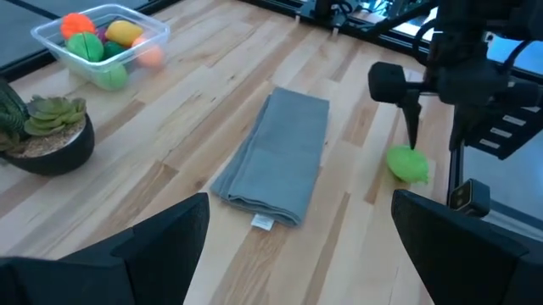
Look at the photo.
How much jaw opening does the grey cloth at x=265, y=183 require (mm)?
119 mm
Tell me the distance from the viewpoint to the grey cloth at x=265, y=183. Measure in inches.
14.4 in
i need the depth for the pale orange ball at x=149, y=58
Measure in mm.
507 mm
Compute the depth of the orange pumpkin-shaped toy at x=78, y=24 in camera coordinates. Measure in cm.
45.8 cm
